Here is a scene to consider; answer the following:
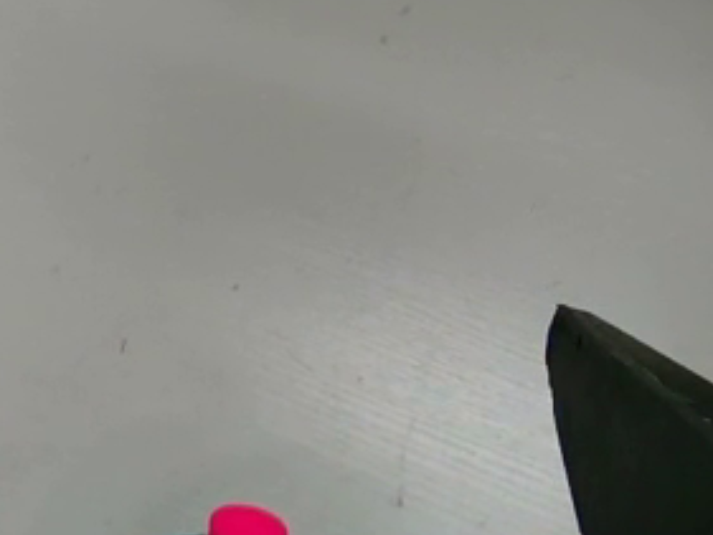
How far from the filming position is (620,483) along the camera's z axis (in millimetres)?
122

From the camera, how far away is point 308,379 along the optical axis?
0.467m

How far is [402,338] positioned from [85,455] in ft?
0.507

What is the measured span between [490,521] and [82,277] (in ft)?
0.720

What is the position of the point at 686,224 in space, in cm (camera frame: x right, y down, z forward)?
(16.0, -2.1, 49.9)

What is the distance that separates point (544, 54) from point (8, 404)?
31.8 cm

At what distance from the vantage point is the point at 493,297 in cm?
48.3

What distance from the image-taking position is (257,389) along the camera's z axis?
46.4 cm

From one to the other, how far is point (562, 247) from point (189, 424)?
0.196 m

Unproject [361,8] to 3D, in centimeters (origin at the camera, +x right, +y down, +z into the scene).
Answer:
(0.2, -13.8, 52.9)

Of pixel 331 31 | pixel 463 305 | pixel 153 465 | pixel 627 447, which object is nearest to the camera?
pixel 627 447

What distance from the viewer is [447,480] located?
456 millimetres

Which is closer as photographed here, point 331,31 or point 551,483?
point 551,483

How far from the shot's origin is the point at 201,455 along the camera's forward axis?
45.4 centimetres

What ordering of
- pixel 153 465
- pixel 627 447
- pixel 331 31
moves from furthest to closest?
pixel 331 31 → pixel 153 465 → pixel 627 447

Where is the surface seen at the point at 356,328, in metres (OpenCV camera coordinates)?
(-0.001, 0.028, 0.475)

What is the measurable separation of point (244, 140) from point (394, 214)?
3.31 inches

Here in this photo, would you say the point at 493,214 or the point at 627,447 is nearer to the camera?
the point at 627,447

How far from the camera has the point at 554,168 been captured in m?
0.505

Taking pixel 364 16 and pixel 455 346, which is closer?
pixel 455 346

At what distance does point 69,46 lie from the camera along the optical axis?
515 mm

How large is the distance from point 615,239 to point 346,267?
0.131 metres

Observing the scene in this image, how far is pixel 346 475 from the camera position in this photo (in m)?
0.454
